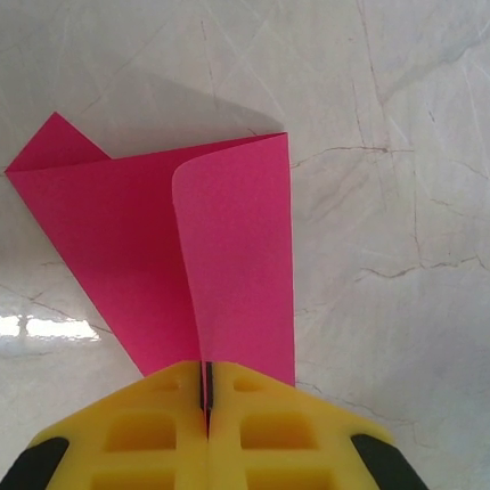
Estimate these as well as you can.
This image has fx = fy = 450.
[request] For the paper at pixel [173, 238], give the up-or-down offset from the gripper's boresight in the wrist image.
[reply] 0.011m up.
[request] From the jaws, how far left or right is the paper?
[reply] 0.009m left.
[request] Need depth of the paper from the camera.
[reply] 0.128m.
